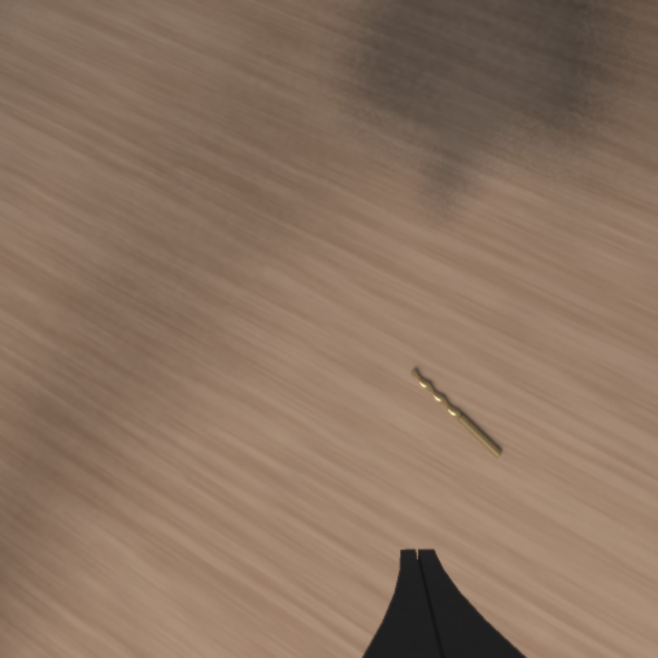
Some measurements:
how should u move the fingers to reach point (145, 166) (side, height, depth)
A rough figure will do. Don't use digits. left six inches, up five inches, forward ten inches
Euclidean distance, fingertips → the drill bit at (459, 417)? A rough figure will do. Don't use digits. seven inches
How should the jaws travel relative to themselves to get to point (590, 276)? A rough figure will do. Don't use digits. right four inches, up two inches, forward eight inches
